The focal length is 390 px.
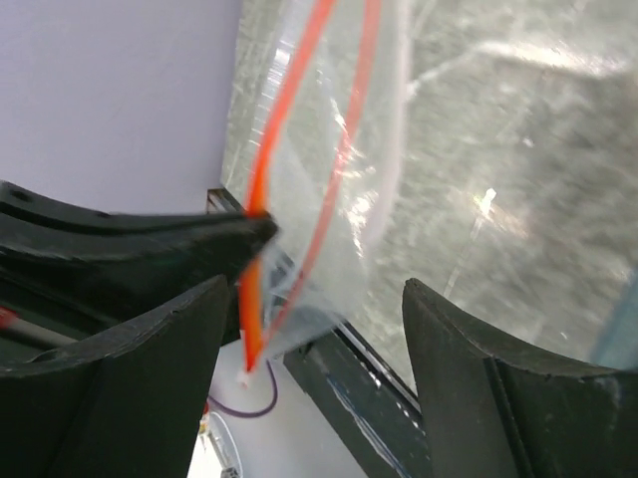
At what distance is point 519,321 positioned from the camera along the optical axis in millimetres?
292

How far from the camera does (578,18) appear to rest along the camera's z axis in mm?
242

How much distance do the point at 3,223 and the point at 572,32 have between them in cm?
31.8

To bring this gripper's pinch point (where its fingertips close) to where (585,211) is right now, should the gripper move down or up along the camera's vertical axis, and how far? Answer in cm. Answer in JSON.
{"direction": "up", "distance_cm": 3.5}

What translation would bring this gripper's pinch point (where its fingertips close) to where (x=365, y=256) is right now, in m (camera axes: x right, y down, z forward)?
(0.047, 0.003, 0.277)

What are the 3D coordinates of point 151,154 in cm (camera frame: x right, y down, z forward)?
(-30.1, -14.1, 66.7)

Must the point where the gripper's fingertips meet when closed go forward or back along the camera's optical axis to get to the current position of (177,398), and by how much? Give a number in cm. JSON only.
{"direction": "back", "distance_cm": 5.0}

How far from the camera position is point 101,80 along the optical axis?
576mm

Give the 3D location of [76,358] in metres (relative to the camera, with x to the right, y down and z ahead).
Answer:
(-0.047, 0.023, 0.073)

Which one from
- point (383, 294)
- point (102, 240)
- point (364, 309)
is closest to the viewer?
point (102, 240)

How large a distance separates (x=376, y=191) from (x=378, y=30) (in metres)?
0.155

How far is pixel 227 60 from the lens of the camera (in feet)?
2.163

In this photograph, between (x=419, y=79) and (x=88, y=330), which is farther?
(x=419, y=79)

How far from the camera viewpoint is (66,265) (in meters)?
0.146

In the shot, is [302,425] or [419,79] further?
[302,425]

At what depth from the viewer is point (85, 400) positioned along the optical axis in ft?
0.204

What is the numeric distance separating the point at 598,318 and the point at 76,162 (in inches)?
27.35

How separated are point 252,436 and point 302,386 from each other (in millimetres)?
258

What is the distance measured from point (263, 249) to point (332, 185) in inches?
10.24

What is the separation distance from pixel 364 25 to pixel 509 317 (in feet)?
0.997

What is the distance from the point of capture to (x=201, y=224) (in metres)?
0.191

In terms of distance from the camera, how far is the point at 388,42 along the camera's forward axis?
1.200 feet

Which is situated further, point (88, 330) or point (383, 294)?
point (383, 294)

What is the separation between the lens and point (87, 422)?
0.063 meters

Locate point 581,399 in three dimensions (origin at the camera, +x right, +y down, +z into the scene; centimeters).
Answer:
(3.0, 1.9, 4.6)

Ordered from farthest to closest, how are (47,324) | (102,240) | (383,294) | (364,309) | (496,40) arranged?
(364,309) > (383,294) > (496,40) > (102,240) > (47,324)

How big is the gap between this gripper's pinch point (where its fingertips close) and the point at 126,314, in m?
0.089
